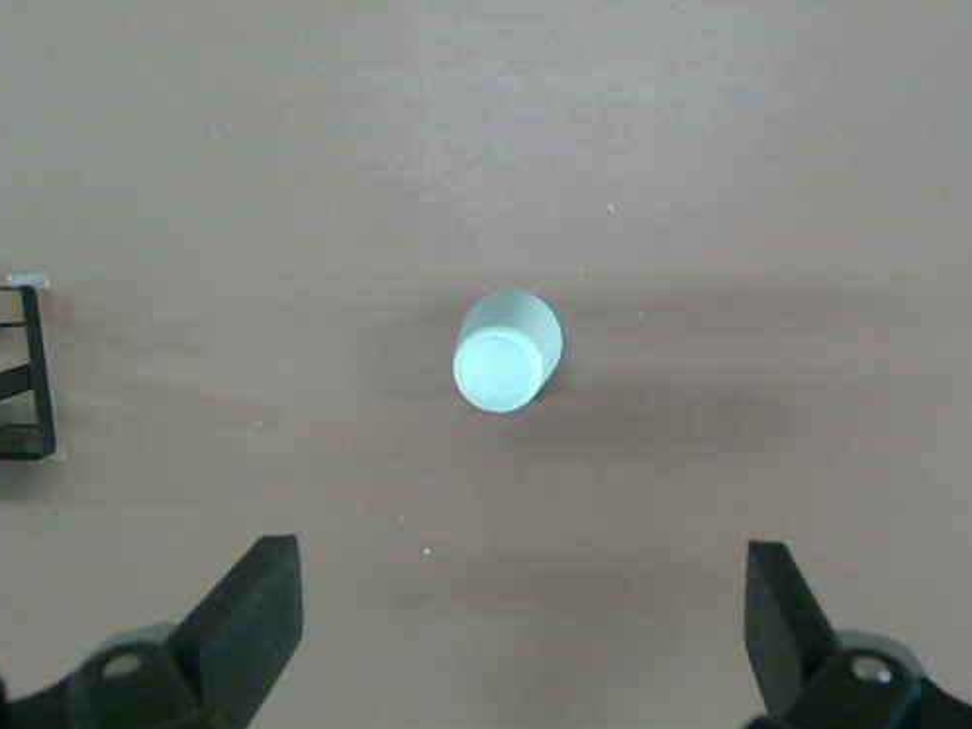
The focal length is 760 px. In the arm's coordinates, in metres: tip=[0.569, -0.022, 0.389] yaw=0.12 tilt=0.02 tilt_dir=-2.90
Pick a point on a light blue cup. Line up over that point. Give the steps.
Light blue cup: at (508, 349)
Where the gripper would land: (572, 301)
Gap right in the picture ≈ -0.037 m
Gap up in the picture ≈ -0.018 m
Picture right, in the arm's axes = (cos(yaw), sin(yaw)) = (cos(0.12), sin(0.12)) = (0.993, 0.120)
Picture up, in the arm's axes = (-sin(yaw), cos(yaw)) = (-0.120, 0.993)
Move = gap right * picture right + gap up * picture up = -0.037 * (0.993, 0.120) + (-0.018) * (-0.120, 0.993) = (-0.035, -0.022) m
New position = tip + move = (0.569, -0.022) + (-0.035, -0.022) = (0.534, -0.044) m
Length of the move = sqrt((-0.035)^2 + (-0.022)^2) = 0.041 m
Lined up to begin with (within 0.02 m)? 0.041 >= 0.02, so no
